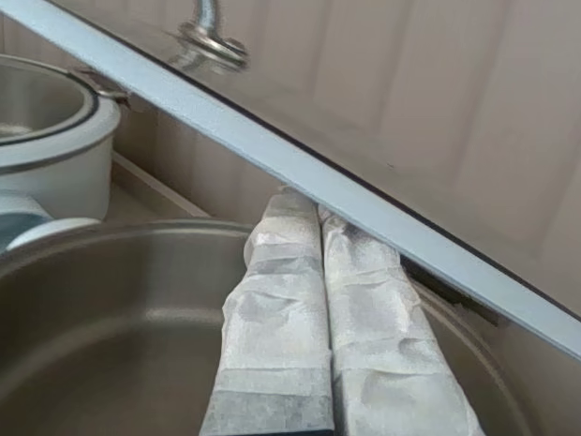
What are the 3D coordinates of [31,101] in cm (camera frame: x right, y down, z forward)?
(-29.0, -13.0, 66.4)

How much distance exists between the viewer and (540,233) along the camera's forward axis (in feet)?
1.336

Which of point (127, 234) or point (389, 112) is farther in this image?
point (389, 112)

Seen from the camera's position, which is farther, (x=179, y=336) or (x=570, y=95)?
(x=179, y=336)

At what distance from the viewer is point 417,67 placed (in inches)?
17.72

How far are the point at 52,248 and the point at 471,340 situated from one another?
26.1 cm

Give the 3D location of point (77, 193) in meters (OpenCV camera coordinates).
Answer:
(-0.190, -0.022, 0.529)

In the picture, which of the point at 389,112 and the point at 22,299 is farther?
the point at 389,112

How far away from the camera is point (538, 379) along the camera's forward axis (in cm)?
42.3

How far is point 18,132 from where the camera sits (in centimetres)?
66.2

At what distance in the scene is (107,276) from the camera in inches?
16.13

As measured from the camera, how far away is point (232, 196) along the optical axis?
0.643 m

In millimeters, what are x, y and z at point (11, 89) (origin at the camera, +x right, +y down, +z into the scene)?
(-317, -146, 673)

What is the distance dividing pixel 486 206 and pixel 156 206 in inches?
14.61

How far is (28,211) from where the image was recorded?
1.458 ft

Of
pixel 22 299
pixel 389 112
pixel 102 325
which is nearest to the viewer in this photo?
pixel 22 299

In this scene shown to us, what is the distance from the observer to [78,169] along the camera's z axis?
0.518 metres

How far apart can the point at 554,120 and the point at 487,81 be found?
0.053m

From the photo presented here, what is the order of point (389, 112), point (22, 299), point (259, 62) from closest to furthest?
1. point (22, 299)
2. point (389, 112)
3. point (259, 62)

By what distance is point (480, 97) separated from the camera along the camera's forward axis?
420 millimetres

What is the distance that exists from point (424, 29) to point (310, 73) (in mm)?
114

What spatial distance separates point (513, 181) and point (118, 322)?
0.290 metres
